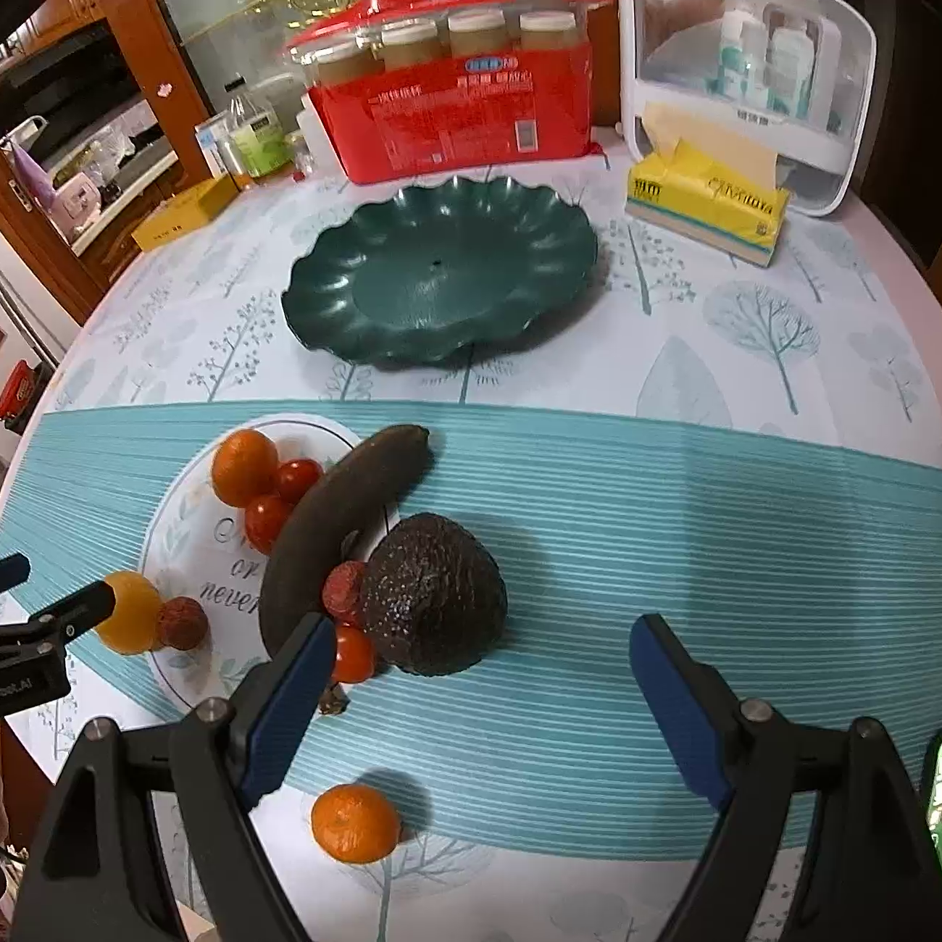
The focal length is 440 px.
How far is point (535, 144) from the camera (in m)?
0.361
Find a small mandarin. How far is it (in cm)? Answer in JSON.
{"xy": [356, 824], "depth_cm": 13.9}
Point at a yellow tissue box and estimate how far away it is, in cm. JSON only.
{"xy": [706, 207], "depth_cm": 26.3}
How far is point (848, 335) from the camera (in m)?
0.239
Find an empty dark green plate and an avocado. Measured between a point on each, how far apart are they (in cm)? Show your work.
Empty dark green plate: at (442, 272), depth ≈ 30.0 cm
Avocado: at (435, 602), depth ≈ 15.6 cm
Difference across the image ≈ 20.7 cm
Depth difference = 30.0 - 15.6 = 14.4 cm
Straight-line distance = √(difference across the image² + depth difference²) = √(20.7² + 14.4²) = 25.2 cm
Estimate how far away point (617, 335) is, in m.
0.261
